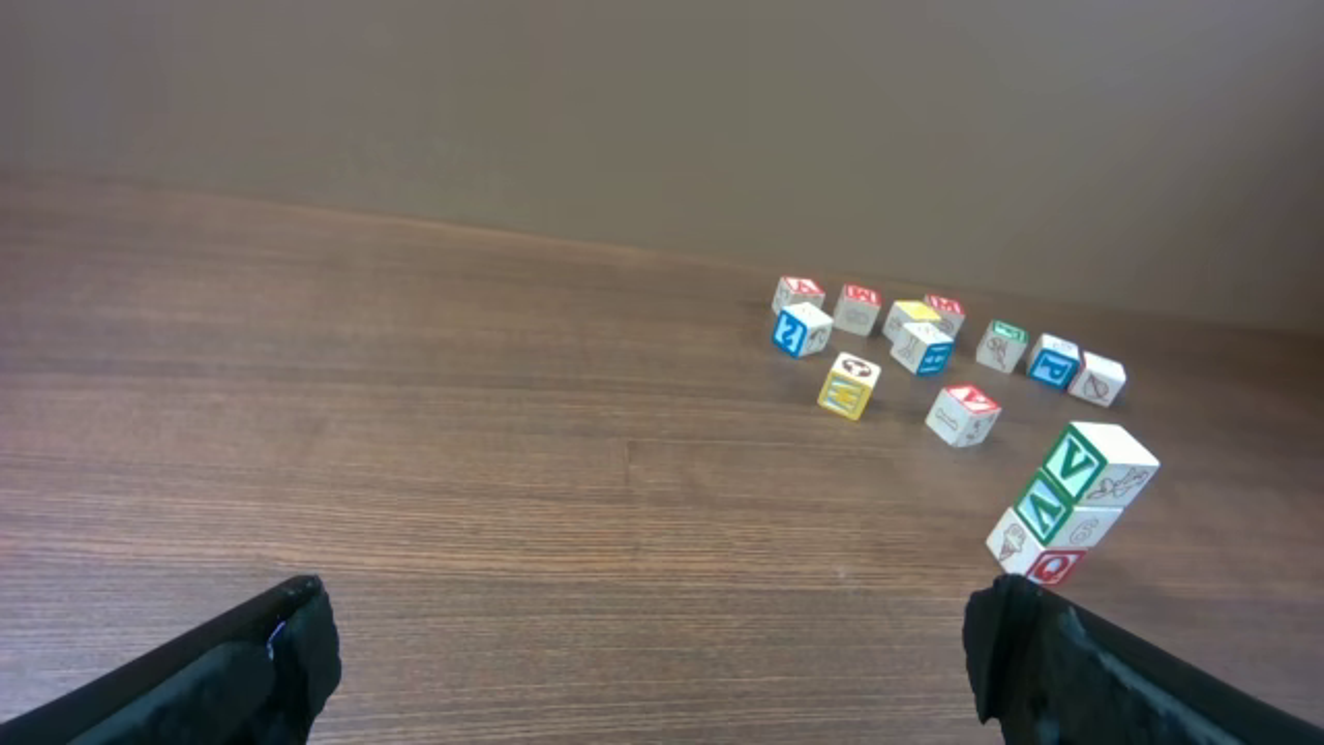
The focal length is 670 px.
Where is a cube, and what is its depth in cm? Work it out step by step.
Position in the image: (853, 375)
Endpoints: (836, 411), (862, 359)
Apparent size = √((862 - 836)² + (411 - 359)²) = 58 px
Physical size ≈ 4.0 cm
Distance = focal length × physical size / apparent size = 670 × 4.0 / 58 = 46.2 cm
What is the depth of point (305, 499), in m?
0.312
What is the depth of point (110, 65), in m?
0.499
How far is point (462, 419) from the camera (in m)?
0.381
